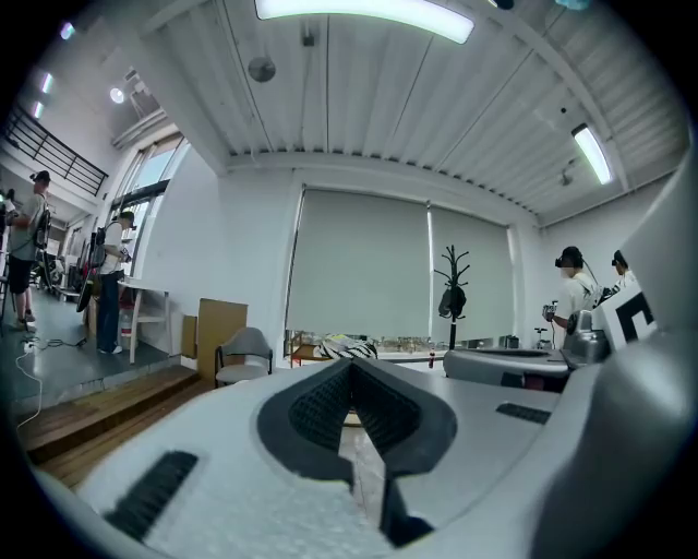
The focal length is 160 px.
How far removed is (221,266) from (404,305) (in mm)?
2121

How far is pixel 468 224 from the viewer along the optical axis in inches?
81.41

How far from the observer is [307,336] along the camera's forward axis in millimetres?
1732

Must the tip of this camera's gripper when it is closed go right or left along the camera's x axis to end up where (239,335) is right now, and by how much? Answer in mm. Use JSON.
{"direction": "left", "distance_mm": 1083}

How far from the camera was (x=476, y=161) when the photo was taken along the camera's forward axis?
1.524 meters

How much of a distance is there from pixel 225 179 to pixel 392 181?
224.0 centimetres

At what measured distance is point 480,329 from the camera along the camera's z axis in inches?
73.50

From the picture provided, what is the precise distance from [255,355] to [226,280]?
0.864 meters

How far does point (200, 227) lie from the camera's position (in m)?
1.595

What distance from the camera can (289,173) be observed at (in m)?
1.797

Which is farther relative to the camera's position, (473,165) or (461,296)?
(473,165)

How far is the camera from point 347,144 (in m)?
1.630

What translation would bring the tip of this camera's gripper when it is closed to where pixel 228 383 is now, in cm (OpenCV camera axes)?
(-92.6, 74.5, 84.8)

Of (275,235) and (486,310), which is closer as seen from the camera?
(275,235)

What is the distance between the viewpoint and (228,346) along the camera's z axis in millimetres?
1249

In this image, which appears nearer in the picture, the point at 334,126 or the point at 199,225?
the point at 334,126

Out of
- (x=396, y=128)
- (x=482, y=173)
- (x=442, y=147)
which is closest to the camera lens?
(x=396, y=128)

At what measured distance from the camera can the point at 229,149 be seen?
1.543 m

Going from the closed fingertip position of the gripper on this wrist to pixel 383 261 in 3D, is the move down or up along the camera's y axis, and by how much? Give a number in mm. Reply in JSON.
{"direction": "up", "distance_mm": 258}

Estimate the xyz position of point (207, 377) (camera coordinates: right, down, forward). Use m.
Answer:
(-1.550, 1.079, 1.308)

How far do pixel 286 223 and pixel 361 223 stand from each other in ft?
2.895

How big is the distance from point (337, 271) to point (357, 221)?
0.670 metres

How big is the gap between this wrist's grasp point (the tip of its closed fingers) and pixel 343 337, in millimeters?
1377

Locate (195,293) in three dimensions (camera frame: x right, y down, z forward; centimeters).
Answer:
(-177.5, 16.5, 149.2)

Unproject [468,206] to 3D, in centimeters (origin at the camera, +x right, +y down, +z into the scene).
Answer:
(175.5, -106.3, 199.9)

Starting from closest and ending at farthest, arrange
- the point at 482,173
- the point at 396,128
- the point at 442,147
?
the point at 396,128
the point at 442,147
the point at 482,173

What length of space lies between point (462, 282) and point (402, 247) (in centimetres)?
95.3
